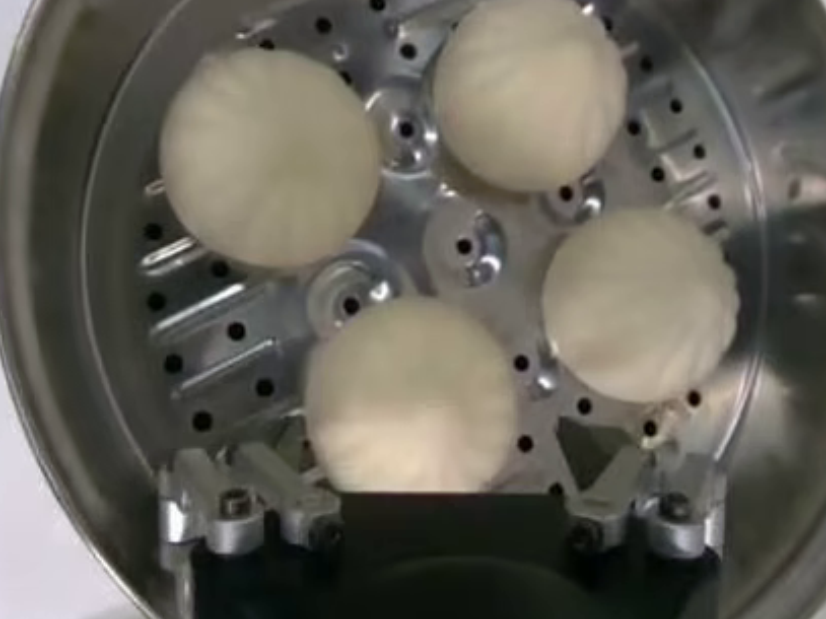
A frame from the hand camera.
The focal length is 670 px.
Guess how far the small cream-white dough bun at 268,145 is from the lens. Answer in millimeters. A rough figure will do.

Approximately 204 mm.

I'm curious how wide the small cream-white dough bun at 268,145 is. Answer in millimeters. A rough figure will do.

Approximately 70 mm.

